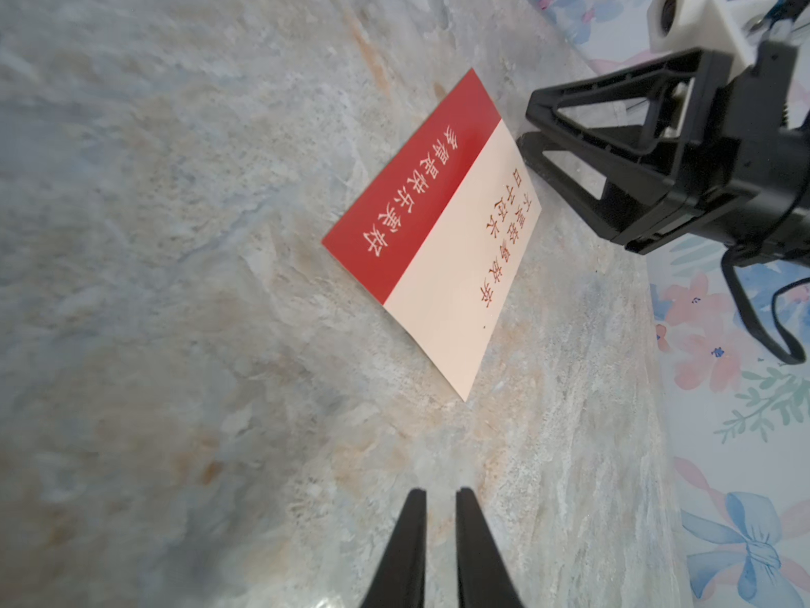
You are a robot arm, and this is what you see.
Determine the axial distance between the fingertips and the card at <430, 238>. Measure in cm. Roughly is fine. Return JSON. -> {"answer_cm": 13}
